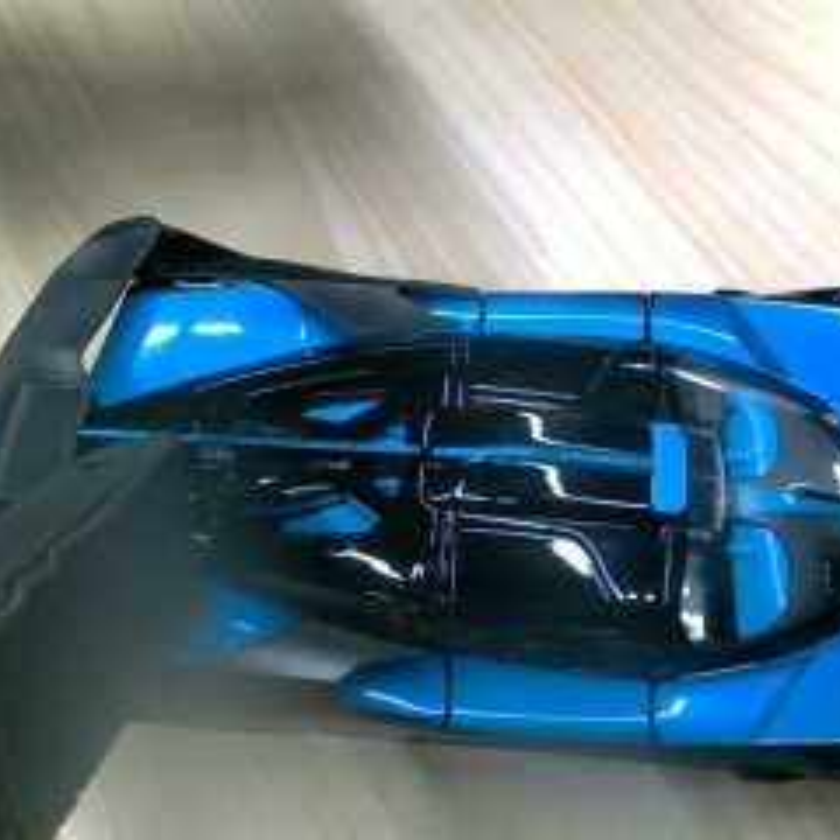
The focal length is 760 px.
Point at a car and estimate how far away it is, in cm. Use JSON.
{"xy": [558, 498], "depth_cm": 9.0}
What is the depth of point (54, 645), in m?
0.061
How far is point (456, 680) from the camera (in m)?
0.092
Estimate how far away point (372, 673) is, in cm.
9.2
